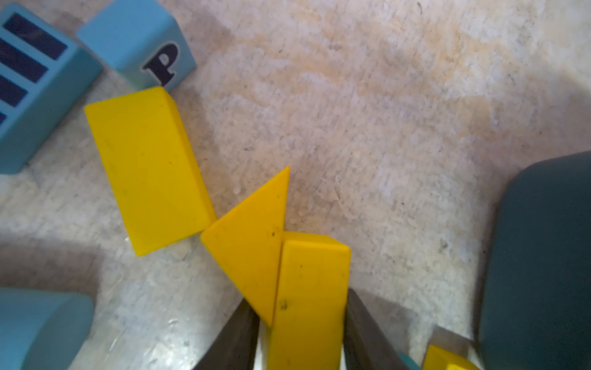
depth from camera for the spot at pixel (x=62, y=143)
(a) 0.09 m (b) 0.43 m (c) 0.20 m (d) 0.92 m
(a)
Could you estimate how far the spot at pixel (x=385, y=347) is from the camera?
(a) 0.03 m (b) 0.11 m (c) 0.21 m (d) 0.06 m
(d)
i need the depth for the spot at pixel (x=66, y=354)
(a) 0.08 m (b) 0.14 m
(a)
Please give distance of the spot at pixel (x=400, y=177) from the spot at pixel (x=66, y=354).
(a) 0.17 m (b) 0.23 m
(a)
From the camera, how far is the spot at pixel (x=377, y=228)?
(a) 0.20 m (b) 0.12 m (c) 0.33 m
(b)
